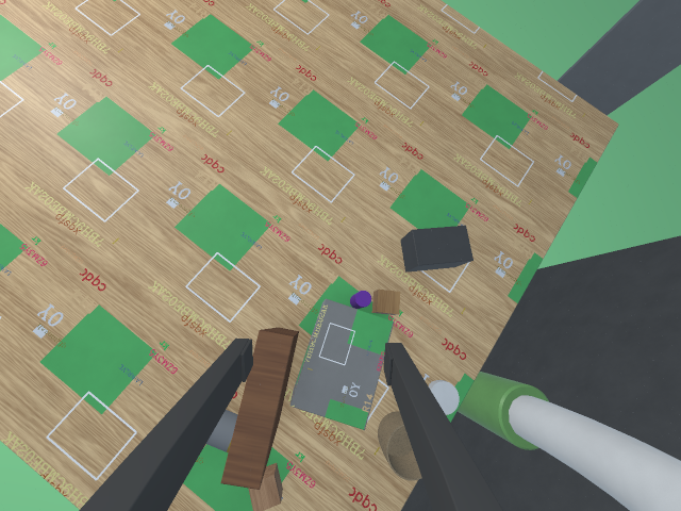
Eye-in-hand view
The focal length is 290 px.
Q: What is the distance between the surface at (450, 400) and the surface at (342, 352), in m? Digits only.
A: 0.20
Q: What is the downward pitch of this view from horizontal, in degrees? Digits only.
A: 76
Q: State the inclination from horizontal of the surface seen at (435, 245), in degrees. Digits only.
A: 0
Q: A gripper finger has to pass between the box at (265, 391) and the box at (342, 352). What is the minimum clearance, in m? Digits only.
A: 0.01
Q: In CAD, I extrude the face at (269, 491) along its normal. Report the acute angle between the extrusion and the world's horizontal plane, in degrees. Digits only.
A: 90
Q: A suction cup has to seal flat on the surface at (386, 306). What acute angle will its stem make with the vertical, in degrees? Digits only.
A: 0
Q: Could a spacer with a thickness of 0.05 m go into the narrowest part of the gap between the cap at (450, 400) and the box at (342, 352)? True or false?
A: true
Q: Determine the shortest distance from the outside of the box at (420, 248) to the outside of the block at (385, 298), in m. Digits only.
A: 0.04
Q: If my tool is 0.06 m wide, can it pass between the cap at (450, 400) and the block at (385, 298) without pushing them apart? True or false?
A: true
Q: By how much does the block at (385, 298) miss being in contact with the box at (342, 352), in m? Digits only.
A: 0.01
